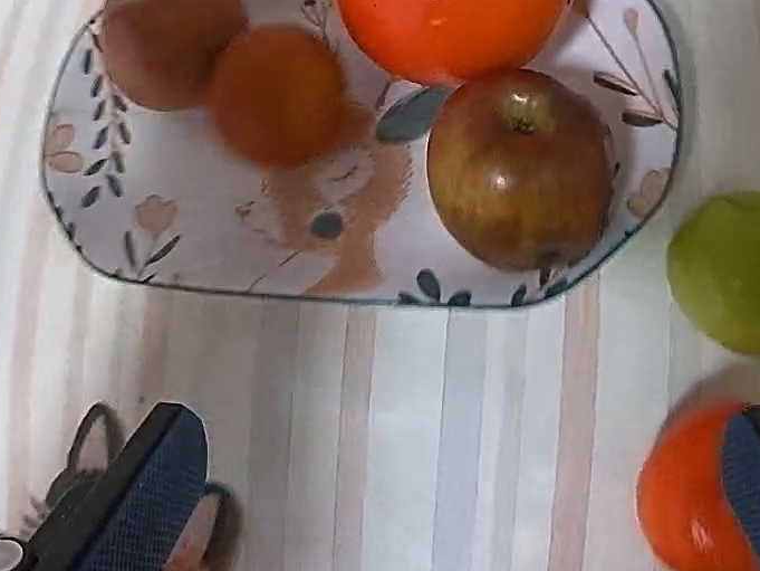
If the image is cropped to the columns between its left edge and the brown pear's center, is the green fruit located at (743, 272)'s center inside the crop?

No

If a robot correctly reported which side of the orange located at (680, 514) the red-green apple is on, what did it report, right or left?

Left

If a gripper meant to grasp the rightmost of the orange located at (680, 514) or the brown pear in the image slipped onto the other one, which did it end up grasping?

The brown pear

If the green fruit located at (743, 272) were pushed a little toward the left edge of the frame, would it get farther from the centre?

No

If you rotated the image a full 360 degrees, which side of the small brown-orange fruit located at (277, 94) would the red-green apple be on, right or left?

Right

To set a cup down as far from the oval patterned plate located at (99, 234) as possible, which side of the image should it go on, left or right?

Right

